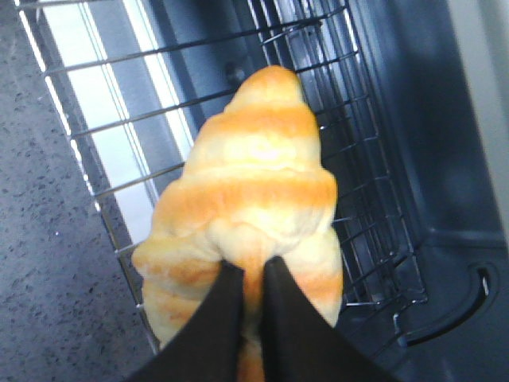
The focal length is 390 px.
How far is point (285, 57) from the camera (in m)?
0.26
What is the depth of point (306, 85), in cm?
27.1
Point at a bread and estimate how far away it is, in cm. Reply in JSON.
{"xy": [253, 196], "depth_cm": 11.0}
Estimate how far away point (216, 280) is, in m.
0.10
